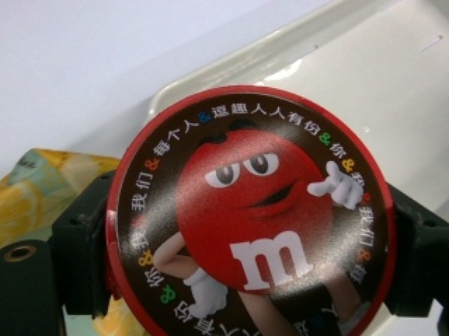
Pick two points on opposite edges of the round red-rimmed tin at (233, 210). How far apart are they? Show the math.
Actual size ≈ 6.8 cm
Endpoints: (108, 210), (392, 210)
Apparent size = 392 - 108 = 284 px
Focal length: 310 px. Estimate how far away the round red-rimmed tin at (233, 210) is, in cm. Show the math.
Distance = focal length * actual size / apparent size = 310 * 6.8 / 284 = 7.4 cm
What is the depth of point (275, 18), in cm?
29.1
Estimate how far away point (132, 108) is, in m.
0.26
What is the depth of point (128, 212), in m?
0.07
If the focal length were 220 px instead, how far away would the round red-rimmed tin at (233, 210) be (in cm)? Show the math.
Distance = focal length * actual size / apparent size = 220 * 6.8 / 284 = 5.3 cm
